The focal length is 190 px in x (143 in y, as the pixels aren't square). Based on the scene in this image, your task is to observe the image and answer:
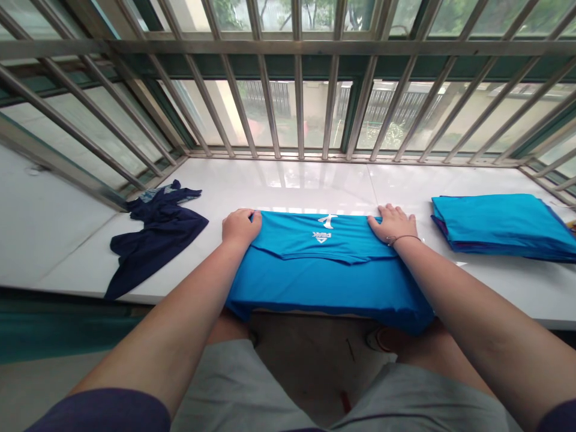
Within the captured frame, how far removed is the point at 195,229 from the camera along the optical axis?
1.787ft

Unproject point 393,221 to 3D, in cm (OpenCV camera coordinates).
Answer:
(28.2, 2.1, 46.7)

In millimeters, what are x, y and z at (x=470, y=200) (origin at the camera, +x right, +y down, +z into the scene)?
(536, -58, 488)

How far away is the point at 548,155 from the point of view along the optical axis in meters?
0.605

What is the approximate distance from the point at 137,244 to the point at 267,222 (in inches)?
13.01

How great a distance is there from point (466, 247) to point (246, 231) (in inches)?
21.22

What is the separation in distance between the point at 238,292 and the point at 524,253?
0.672 metres

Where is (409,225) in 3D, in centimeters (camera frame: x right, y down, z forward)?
(32.3, 3.4, 46.2)

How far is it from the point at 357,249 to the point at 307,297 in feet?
0.614

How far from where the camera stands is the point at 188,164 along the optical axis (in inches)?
33.89

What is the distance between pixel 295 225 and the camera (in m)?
0.535

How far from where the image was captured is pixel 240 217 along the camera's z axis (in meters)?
0.492

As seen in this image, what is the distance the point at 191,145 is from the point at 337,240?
84.7cm

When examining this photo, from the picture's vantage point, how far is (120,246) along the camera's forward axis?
0.528 m

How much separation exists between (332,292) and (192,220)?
434 millimetres

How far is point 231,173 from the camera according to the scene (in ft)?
2.875

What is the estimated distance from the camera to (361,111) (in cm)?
56.4

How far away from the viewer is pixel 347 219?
0.536 m
